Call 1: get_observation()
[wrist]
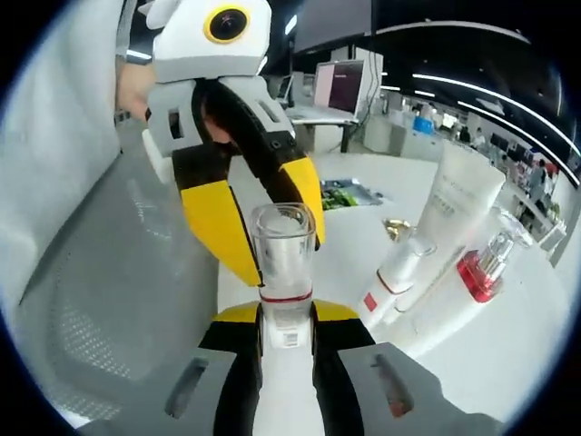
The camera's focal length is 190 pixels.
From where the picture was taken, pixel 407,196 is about 42.2cm away.
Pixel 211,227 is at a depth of 7.7cm.
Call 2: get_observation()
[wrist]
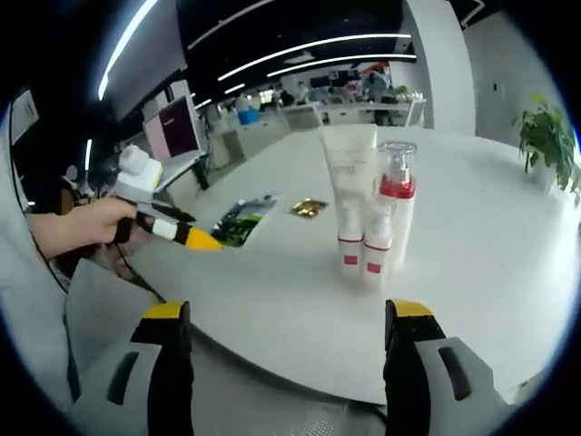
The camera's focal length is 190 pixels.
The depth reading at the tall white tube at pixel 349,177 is 19.1cm.
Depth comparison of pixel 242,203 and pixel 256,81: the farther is pixel 256,81.
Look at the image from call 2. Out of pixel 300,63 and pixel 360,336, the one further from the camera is pixel 300,63.
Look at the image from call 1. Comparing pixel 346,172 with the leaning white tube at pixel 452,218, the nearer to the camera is the leaning white tube at pixel 452,218.
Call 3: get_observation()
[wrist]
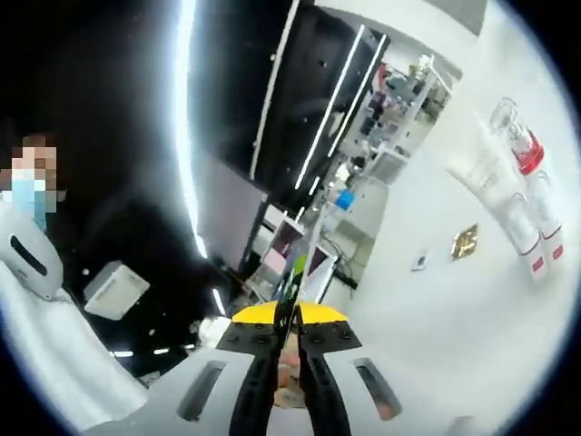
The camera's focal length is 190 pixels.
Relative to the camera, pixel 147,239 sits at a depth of 222.3cm.
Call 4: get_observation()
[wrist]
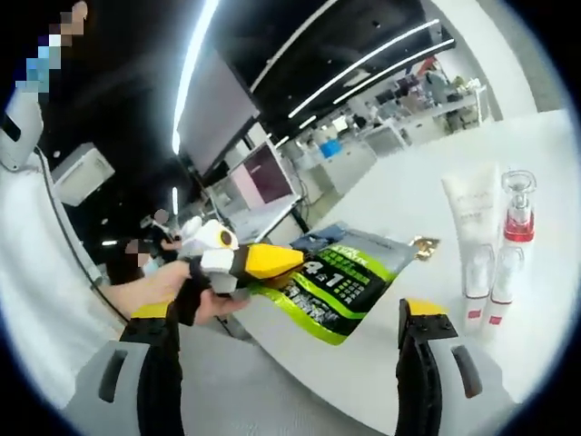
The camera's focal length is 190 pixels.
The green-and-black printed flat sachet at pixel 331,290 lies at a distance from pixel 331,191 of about 343.7cm.
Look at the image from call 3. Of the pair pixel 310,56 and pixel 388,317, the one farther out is pixel 310,56.
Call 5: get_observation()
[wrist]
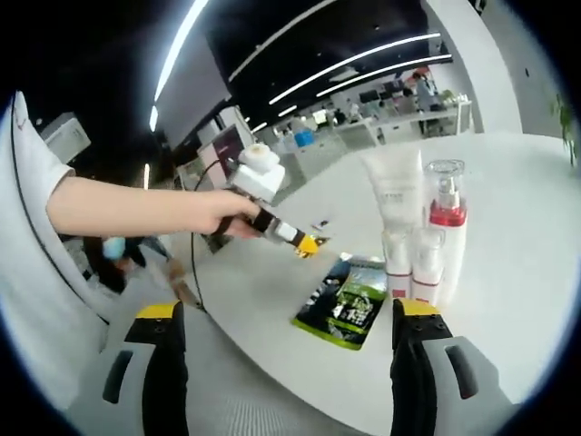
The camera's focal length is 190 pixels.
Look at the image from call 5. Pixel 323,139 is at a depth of 255.2cm.
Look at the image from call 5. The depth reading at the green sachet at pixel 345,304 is 24.2cm.
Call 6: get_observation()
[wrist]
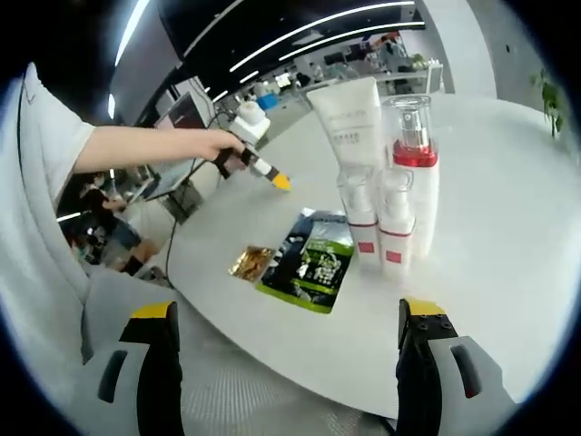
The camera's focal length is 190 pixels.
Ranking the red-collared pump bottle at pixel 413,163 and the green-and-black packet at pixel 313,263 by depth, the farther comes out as the green-and-black packet.
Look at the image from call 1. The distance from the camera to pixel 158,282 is 20.0cm.
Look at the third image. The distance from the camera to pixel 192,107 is 175.2cm.
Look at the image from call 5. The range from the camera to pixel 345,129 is 187.7cm.
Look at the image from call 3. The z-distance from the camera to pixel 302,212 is 535.0cm.
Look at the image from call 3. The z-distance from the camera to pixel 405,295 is 33.9cm.
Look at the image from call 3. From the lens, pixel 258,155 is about 345.7cm away.
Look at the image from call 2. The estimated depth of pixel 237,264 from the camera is 32.0cm.
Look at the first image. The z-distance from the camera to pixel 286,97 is 132.6cm.
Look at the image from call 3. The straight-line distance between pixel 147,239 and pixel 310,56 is 406.9cm.
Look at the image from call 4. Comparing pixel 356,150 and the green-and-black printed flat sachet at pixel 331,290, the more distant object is pixel 356,150.
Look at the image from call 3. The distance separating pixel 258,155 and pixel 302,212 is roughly 234.9cm.
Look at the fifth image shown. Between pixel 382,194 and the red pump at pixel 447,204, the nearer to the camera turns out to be the red pump at pixel 447,204.
